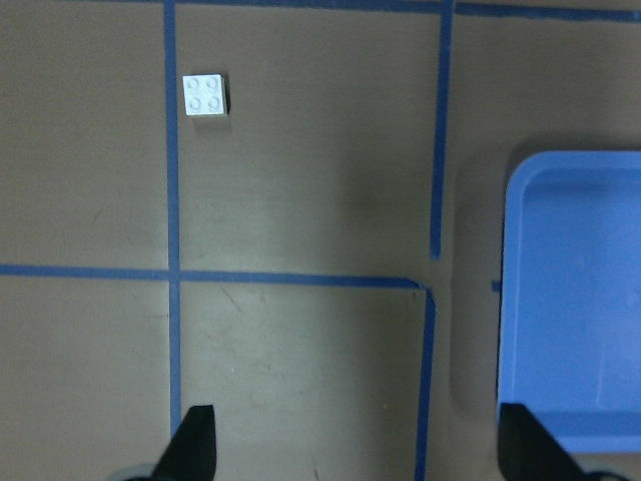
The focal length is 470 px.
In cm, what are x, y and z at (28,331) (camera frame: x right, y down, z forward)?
(-28.2, 8.6, 43.8)

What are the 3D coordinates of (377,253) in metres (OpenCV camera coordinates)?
(0.044, 0.013, 0.429)

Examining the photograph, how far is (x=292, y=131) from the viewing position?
40.6cm

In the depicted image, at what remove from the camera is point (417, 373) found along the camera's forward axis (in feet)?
1.46

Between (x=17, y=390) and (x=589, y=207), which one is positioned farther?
(x=17, y=390)

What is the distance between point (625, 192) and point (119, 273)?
1.523ft

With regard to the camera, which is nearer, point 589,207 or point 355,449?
point 589,207

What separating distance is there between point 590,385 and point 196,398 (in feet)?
1.23

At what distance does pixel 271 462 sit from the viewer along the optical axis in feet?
1.51

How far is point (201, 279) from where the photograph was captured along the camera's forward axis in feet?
1.41

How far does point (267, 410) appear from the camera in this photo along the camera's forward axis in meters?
0.45

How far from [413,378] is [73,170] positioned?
362 millimetres

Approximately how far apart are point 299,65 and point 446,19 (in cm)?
12.7

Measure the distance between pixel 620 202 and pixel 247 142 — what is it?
0.34 m

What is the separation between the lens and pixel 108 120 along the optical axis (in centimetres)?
40.1

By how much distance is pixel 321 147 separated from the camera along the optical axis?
409 mm

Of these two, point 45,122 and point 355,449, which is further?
point 355,449

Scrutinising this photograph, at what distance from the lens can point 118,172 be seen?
0.41 meters

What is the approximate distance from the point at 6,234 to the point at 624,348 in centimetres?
57.9

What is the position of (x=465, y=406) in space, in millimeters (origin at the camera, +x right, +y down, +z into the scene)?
(132, 161, 451)

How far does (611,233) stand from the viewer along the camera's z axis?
422 millimetres
